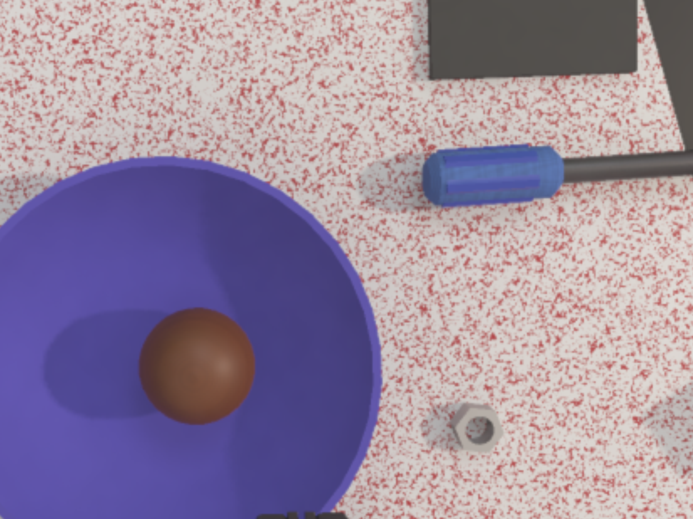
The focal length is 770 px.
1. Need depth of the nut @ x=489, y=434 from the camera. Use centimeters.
29.3 cm
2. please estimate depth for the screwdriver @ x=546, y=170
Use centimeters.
27.5 cm
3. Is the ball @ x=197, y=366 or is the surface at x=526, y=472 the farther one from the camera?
the surface at x=526, y=472
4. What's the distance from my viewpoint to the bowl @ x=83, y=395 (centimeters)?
27.2 cm
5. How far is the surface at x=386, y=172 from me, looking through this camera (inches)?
11.3 in
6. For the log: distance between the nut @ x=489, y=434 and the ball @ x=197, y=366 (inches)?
4.6 in
